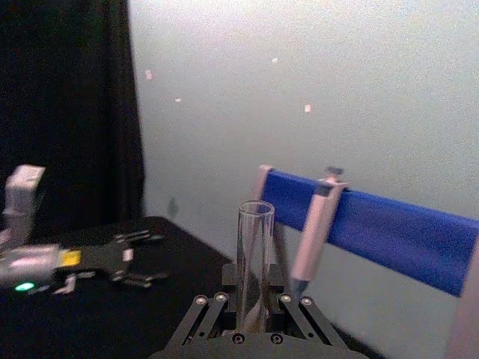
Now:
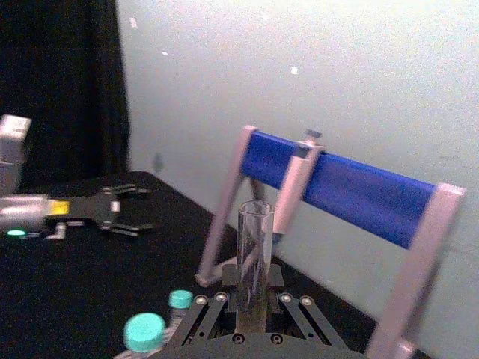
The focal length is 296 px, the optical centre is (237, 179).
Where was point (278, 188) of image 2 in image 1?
[300, 229]
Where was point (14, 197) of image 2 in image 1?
[24, 249]
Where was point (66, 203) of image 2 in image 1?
[78, 252]
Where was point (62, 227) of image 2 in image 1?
[72, 279]
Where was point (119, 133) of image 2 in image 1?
[134, 179]
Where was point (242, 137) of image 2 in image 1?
[259, 178]
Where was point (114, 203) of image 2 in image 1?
[127, 252]
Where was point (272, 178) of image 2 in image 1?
[292, 219]
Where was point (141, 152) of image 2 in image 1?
[156, 198]
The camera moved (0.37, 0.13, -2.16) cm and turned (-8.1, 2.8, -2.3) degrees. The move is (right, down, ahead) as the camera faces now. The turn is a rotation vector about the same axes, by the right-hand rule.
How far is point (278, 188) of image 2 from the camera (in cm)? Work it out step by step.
Match in image 1: (300, 229)
Lens distortion: small
With the camera's turn undone = (300, 229) rotated by (8.1, -2.8, 2.3) degrees = (283, 189)
Parallax in x = 283 - 278 = 5 px, too small to triangulate
Depth ~ 41.0 cm
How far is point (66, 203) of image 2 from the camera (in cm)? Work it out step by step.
Match in image 1: (78, 252)
Lens distortion: small
With the camera's turn undone = (78, 252) rotated by (8.1, -2.8, 2.3) degrees = (61, 204)
Parallax in x = 61 - 66 = -5 px, too small to triangulate
Depth ~ 43.6 cm
